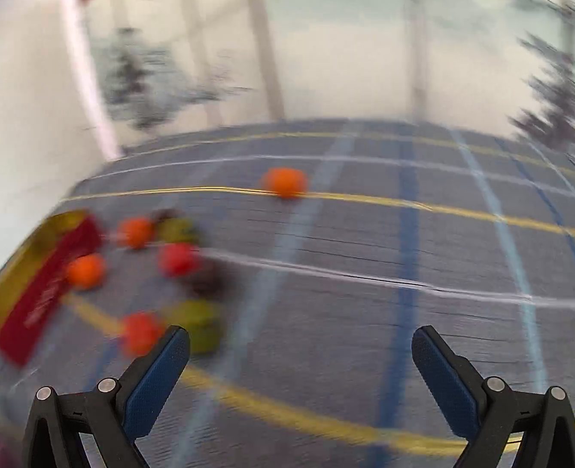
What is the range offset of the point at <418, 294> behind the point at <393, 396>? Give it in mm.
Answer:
Around 50 millimetres.
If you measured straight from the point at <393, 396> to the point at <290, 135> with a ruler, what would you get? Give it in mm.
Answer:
Around 467 millimetres.
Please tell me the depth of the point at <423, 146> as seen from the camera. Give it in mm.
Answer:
Around 367 millimetres.
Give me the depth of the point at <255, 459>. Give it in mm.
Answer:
Around 101 millimetres.
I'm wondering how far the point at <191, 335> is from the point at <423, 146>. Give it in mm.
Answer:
Around 407 millimetres.
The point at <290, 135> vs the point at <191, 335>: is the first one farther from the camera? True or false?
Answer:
True.
